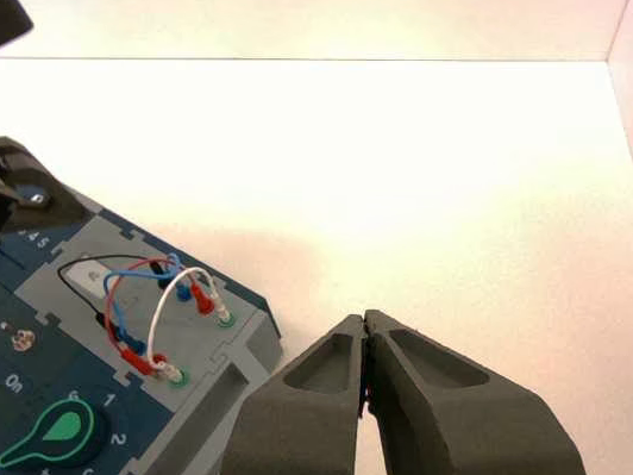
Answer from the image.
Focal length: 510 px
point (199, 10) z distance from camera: 27.7 in
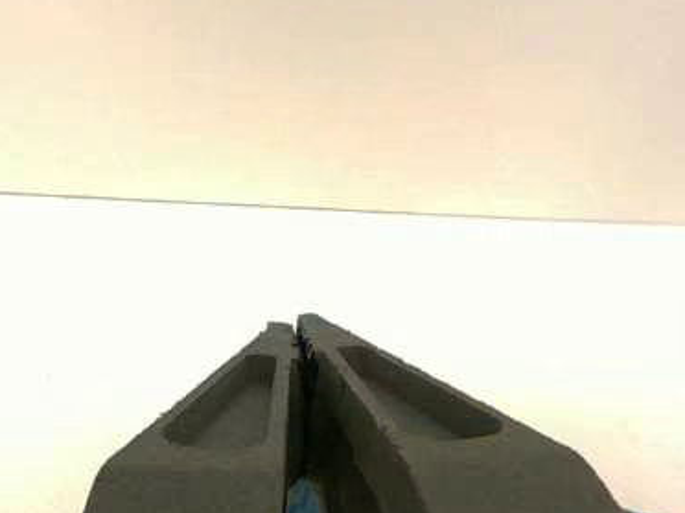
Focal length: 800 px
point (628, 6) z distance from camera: 29.5 in
